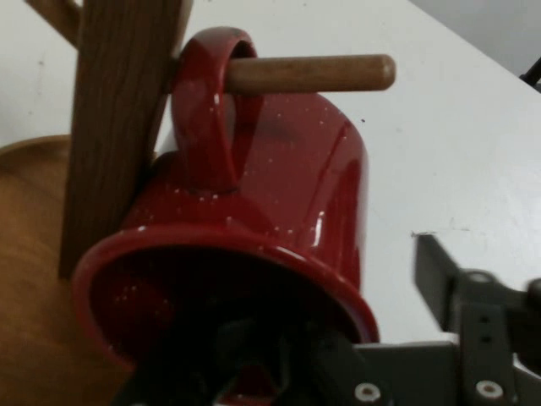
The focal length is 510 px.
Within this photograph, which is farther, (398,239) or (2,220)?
(398,239)

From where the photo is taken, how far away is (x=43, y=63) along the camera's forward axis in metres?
0.303

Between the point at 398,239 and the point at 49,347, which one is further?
the point at 398,239

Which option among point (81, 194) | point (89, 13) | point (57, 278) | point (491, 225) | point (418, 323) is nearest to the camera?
point (89, 13)

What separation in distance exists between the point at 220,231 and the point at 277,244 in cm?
1.6

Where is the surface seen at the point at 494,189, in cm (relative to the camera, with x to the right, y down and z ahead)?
(16.8, -0.9, 39.0)

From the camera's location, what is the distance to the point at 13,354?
0.652 feet

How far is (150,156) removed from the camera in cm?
16.4

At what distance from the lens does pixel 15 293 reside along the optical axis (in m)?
0.212

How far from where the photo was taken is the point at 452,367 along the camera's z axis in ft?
0.348

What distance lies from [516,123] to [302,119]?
1.144 ft

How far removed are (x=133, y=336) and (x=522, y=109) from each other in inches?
16.74

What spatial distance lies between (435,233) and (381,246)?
48mm

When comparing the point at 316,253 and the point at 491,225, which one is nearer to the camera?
the point at 316,253

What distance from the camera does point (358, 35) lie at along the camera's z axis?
453mm

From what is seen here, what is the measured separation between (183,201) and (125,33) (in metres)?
0.046

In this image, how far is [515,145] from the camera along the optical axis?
17.11 inches

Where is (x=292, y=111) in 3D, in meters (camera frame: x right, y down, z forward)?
(0.007, -0.032, 0.180)

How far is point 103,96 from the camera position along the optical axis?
141 millimetres

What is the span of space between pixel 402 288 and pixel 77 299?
0.664 ft

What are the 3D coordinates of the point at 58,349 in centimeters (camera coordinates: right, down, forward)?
(-8.4, 5.9, 20.5)

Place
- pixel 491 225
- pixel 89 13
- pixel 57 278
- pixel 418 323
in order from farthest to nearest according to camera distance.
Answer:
pixel 491 225 > pixel 418 323 > pixel 57 278 > pixel 89 13

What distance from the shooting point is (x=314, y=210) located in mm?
148
